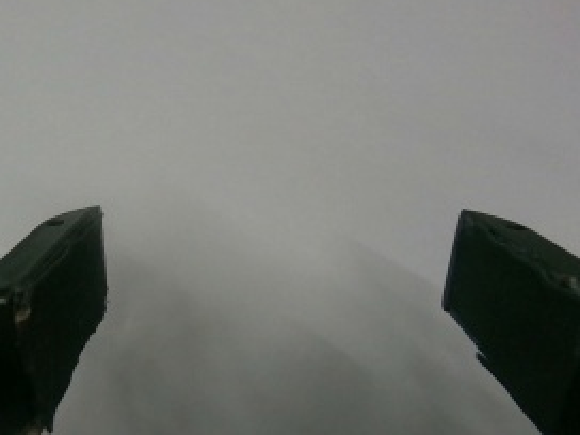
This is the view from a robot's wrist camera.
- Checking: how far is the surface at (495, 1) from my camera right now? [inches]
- I'd estimate 11.6in.
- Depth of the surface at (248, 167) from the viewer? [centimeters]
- I'd estimate 16.6cm.
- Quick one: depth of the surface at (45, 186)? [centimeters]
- 14.0cm or so.
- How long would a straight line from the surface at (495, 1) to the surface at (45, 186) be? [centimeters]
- approx 28.0cm
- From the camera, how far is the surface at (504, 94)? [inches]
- The camera is 9.1in from the surface at (504, 94).
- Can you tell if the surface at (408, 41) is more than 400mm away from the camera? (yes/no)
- No.
